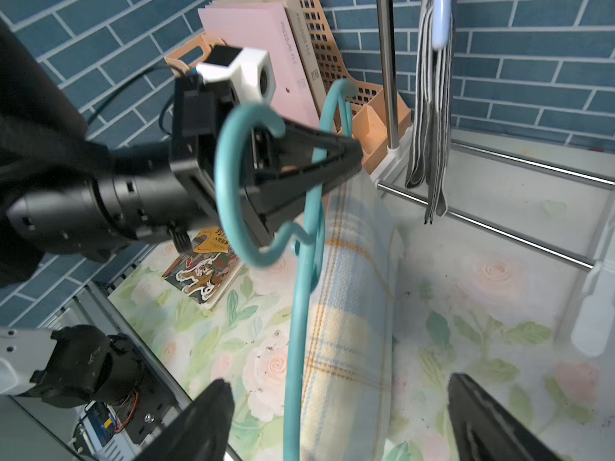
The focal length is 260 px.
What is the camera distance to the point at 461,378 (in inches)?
3.17

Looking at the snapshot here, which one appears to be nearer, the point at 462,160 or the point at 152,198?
the point at 152,198

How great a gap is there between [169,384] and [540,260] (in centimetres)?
61.9

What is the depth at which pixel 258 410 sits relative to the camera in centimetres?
37.5

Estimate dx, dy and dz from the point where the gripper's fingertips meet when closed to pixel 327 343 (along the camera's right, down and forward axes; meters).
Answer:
(0.006, 0.030, 0.109)

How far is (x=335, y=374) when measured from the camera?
198 mm

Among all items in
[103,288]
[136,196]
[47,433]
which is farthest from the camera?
[103,288]

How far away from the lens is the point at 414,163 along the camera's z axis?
1.055 ft

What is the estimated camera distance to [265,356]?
0.42 meters

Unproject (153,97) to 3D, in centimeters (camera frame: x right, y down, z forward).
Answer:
(-34.8, -28.4, 64.2)

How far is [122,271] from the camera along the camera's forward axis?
656 millimetres

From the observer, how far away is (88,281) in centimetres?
64.9

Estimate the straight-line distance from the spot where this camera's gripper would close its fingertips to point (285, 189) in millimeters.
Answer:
101

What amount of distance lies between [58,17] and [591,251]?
3.095 ft

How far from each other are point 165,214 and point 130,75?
59.1 centimetres

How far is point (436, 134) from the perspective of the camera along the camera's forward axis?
0.909 feet

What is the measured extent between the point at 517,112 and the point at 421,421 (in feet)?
1.88

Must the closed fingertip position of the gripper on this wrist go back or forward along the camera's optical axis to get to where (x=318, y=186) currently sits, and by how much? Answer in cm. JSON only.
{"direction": "forward", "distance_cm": 7.5}

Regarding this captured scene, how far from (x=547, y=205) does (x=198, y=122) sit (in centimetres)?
53.6

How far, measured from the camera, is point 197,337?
1.557 feet

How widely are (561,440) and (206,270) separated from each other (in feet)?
1.89

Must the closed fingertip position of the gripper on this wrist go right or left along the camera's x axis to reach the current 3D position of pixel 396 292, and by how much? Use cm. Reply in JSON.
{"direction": "right", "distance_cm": 13.5}

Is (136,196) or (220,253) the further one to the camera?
(220,253)

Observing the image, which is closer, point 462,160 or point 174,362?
point 174,362

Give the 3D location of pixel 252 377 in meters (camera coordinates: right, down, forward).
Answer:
(-0.083, 0.213, 0.404)

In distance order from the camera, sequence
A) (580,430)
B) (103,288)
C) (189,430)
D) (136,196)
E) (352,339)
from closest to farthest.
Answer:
(189,430)
(136,196)
(352,339)
(580,430)
(103,288)

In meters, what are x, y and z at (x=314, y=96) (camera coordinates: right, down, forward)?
(0.016, -0.222, 0.471)
